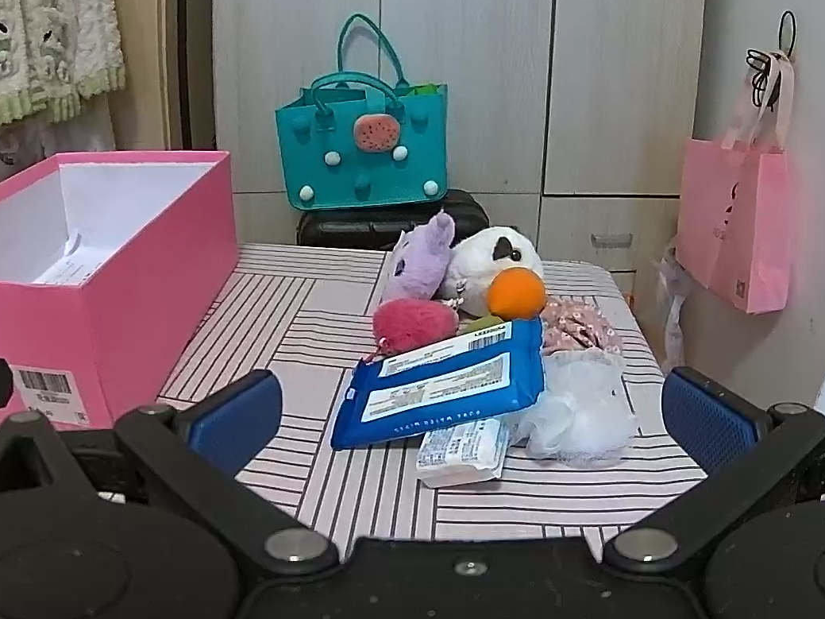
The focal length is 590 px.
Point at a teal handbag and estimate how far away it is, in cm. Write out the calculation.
Position in the image: (360, 137)
Edges: (275, 115), (446, 104)
Apparent size = sqrt((446 - 275)^2 + (115 - 104)^2) = 171 px
Real size ≈ 30.5 cm
Depth = focal length * real size / apparent size = 590 * 30.5 / 171 = 105.2 cm
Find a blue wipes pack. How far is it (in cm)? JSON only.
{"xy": [479, 374], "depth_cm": 32.5}
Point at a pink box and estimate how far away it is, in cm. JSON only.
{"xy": [109, 307], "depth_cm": 28.6}
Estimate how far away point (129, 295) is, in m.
0.312
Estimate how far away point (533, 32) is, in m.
1.163
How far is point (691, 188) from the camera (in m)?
1.097
